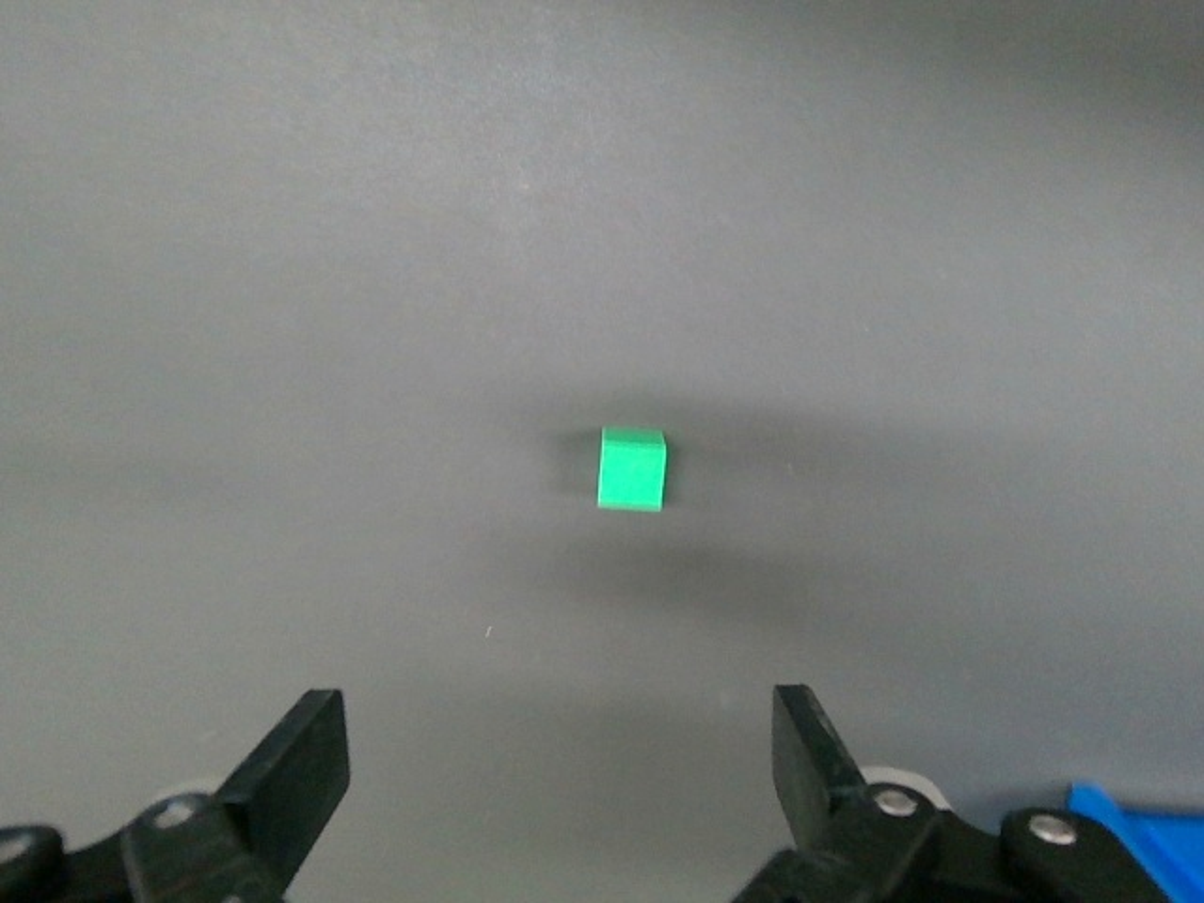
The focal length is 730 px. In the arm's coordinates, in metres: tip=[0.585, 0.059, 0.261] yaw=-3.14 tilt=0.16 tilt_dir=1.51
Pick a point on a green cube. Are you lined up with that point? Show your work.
Green cube: pixel (633, 452)
Where the gripper would land: (594, 453)
Error right in the picture ≈ 0.021 m
Error up in the picture ≈ 0.006 m
Picture right, in the arm's axes = (cos(yaw), sin(yaw)) = (cos(-3.14), sin(-3.14)) = (-1.000, -0.002)
Picture up, in the arm's axes = (-sin(yaw), cos(yaw)) = (0.002, -1.000)
Move = error right × picture right + error up × picture up = 0.021 × (-1.000, -0.002) + 0.006 × (0.002, -1.000) = (-0.021, -0.006) m
Goal = tip + move = (0.585, 0.059) + (-0.021, -0.006) = (0.564, 0.053) m
Distance to move = √((-0.021)² + (-0.006)²) = 0.022 m
Lined up (within 0.02 m)? 0.022 ≥ 0.02, so no
